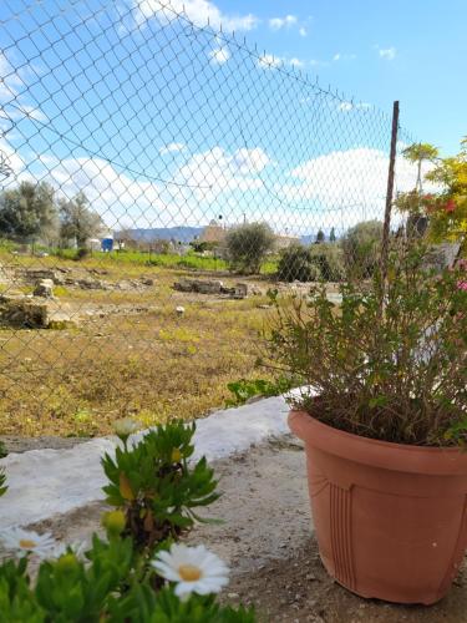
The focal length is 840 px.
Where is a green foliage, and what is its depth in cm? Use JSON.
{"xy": [162, 491], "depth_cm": 75.6}
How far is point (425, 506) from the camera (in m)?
0.906
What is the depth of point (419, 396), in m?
0.945
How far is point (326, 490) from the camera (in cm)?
94.5
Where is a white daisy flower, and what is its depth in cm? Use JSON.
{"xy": [192, 570], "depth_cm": 67.4}
